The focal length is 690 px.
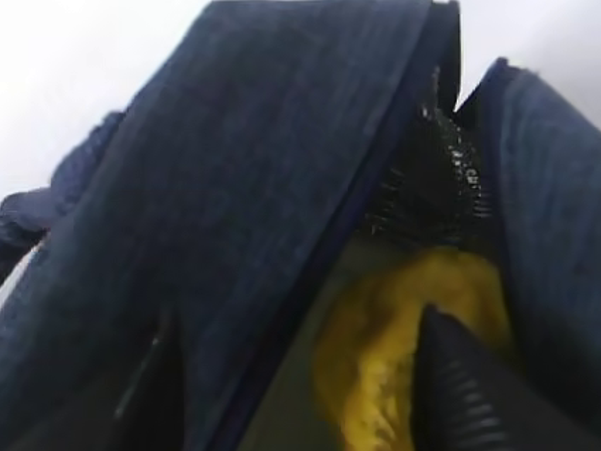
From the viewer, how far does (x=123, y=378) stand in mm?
95

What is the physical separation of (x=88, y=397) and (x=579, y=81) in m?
0.26

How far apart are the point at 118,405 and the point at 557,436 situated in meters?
0.05

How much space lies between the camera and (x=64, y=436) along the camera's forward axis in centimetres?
8.2

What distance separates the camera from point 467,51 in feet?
1.06

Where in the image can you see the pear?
(379, 366)

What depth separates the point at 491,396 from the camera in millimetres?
90

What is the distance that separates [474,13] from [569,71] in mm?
56

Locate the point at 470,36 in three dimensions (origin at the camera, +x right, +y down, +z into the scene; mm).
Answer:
(79, -89, 324)

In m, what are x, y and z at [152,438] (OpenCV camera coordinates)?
(-0.021, 0.030, 0.098)

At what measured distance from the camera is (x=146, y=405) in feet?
0.31

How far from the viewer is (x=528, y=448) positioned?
0.08 meters

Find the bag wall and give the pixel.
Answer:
(270, 140)

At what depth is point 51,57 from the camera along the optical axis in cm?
46.8

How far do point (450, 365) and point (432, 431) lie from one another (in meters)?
0.01

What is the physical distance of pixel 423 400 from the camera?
11.2 cm
